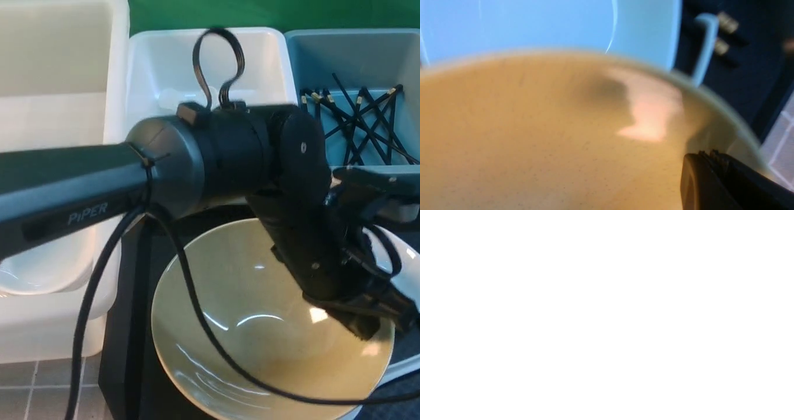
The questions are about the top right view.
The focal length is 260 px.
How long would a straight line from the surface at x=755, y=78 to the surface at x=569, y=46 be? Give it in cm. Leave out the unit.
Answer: 15.6
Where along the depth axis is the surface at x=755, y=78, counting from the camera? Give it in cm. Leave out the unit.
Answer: 21.8
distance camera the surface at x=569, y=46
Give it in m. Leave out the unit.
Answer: 0.156
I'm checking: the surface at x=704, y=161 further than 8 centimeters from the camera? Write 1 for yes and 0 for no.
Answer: 1
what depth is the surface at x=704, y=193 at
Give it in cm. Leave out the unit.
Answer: 8.9
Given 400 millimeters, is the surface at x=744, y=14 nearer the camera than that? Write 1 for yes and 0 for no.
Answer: 1
